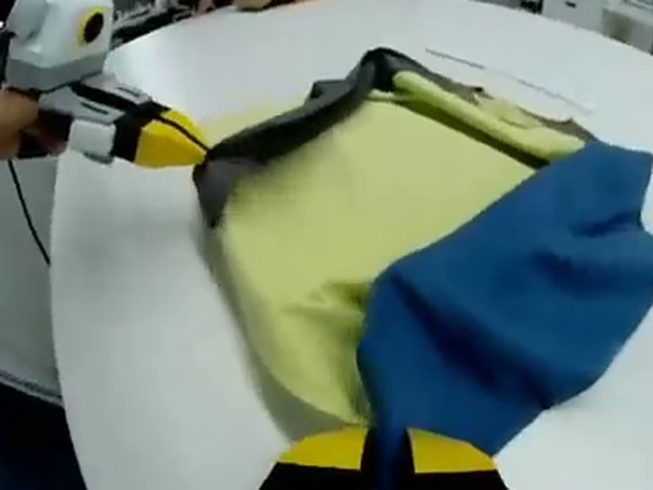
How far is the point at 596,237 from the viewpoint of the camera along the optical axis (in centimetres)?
18.7

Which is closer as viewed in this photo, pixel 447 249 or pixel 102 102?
pixel 447 249

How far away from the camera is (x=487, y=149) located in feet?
0.945

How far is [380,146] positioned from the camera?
31.2cm

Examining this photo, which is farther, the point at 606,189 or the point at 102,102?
the point at 102,102

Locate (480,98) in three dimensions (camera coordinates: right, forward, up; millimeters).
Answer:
(162, 355, 161)

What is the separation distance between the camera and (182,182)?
321mm

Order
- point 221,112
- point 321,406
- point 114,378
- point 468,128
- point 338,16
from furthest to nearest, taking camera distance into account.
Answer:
point 338,16 → point 221,112 → point 468,128 → point 114,378 → point 321,406

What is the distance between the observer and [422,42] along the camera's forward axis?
0.557m

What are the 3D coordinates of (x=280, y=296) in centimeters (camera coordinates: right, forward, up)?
(-2.5, 20.3, -2.8)

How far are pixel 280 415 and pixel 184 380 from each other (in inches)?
2.33

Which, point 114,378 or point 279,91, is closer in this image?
point 114,378

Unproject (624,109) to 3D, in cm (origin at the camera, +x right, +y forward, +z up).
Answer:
(37.9, 34.6, 18.5)

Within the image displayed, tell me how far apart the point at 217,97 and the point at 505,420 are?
1.628 feet

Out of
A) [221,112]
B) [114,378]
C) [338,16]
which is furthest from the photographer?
[338,16]

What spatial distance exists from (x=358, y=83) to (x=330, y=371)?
0.302 metres

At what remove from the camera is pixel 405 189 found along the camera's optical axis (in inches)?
10.37

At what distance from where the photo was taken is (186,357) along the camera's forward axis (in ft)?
0.629

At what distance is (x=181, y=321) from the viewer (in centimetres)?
21.1

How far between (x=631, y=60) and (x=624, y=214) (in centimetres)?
65.0

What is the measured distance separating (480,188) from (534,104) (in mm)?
202

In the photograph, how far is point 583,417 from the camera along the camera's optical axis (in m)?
0.131

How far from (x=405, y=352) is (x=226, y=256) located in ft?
0.459
